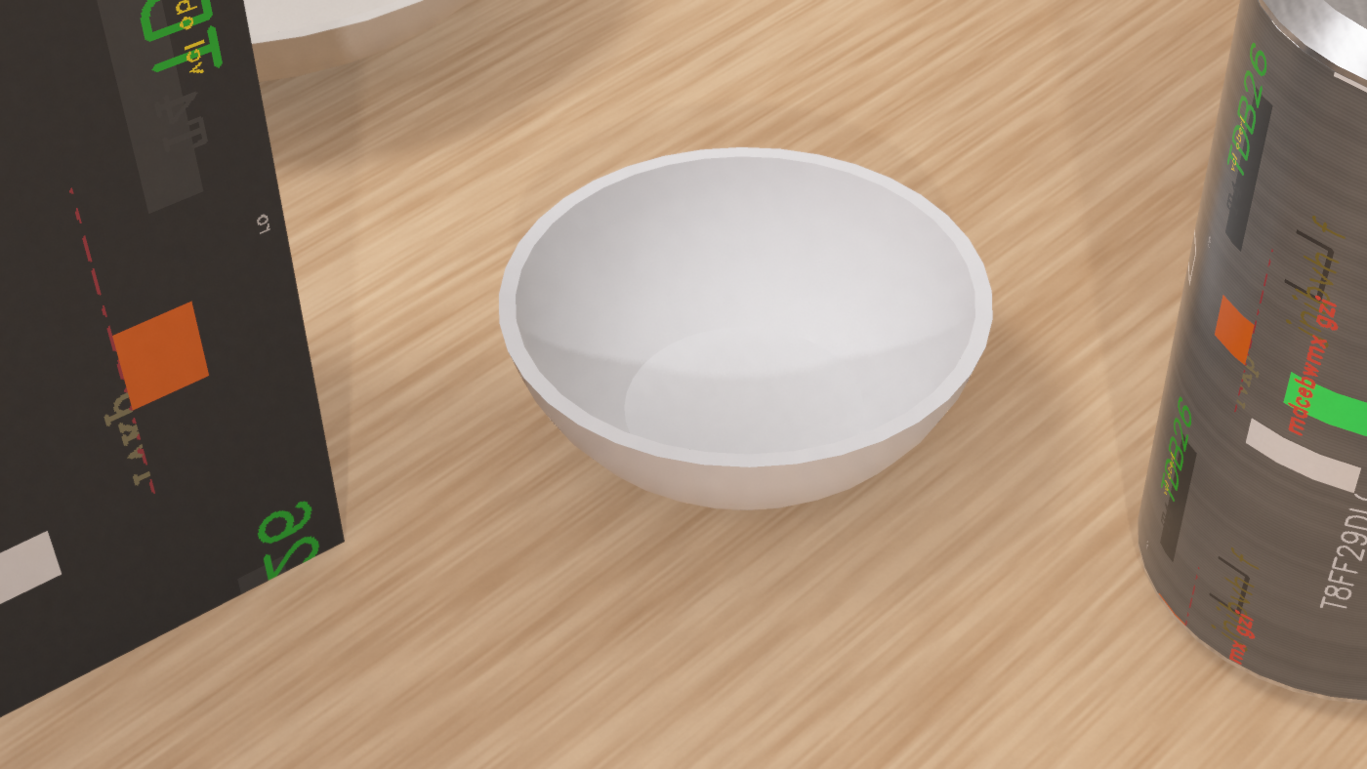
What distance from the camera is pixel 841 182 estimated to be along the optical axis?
15.41 inches

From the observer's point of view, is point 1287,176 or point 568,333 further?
point 568,333

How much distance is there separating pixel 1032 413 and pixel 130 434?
0.167m

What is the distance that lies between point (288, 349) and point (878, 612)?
10.9 centimetres

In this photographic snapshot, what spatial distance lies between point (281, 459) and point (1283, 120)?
17.0 cm

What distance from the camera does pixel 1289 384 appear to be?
295mm

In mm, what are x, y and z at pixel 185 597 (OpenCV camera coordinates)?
(-85, 36, 346)

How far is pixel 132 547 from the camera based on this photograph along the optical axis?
1.090 ft

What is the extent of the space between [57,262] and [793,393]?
0.477 ft

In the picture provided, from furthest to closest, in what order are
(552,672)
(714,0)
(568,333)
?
(714,0), (568,333), (552,672)

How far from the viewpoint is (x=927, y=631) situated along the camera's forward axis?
0.347 meters

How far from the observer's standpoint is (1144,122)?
0.455 metres

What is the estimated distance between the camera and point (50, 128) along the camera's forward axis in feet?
0.917

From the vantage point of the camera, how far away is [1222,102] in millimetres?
295

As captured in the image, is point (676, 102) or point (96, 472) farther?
point (676, 102)

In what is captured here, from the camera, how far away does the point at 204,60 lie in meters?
0.289

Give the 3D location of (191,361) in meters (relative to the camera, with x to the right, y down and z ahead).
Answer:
(-0.077, -0.004, 0.318)

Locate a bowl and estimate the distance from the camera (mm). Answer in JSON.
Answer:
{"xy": [745, 323], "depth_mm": 399}
